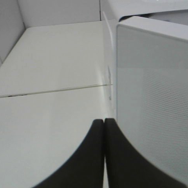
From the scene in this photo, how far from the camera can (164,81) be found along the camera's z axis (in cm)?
20.1

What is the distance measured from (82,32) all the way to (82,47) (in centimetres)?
17.3

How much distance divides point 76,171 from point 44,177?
1.043 ft

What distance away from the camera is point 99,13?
3.302 feet

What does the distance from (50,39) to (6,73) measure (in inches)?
11.89

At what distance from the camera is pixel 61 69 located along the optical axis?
0.65 m

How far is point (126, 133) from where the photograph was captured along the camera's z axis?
307mm

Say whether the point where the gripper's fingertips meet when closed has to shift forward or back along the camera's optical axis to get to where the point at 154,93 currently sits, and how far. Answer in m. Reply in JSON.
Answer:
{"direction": "forward", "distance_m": 0.098}

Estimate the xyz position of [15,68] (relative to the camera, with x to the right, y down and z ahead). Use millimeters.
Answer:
(-273, -90, 688)

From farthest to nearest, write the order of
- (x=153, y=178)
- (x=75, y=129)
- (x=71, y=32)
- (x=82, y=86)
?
1. (x=71, y=32)
2. (x=82, y=86)
3. (x=75, y=129)
4. (x=153, y=178)

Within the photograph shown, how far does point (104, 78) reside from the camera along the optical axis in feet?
1.92

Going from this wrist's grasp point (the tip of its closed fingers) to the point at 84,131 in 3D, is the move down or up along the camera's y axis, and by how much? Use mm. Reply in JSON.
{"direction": "down", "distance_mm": 55}

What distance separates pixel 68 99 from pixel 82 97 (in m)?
0.04

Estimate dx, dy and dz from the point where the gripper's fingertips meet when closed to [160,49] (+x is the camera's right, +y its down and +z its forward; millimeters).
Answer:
(59, -70, 64)

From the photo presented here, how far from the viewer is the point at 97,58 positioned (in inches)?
27.27

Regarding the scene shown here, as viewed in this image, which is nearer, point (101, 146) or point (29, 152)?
point (101, 146)

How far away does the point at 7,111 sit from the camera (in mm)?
506

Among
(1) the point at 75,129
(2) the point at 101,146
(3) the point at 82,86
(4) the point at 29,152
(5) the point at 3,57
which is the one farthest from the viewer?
(5) the point at 3,57

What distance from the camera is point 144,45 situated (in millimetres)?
198

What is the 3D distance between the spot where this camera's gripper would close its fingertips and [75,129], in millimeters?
321

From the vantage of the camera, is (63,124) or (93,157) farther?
(63,124)

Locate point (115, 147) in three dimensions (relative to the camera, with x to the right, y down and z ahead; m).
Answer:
(0.010, 0.023, 0.085)

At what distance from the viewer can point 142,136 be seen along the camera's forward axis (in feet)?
0.92

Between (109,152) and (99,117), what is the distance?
375mm

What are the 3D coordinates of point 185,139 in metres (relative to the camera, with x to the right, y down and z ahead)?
(0.103, 0.052, 0.218)

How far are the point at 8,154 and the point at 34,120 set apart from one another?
0.10 metres

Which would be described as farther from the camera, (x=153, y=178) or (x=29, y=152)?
(x=29, y=152)
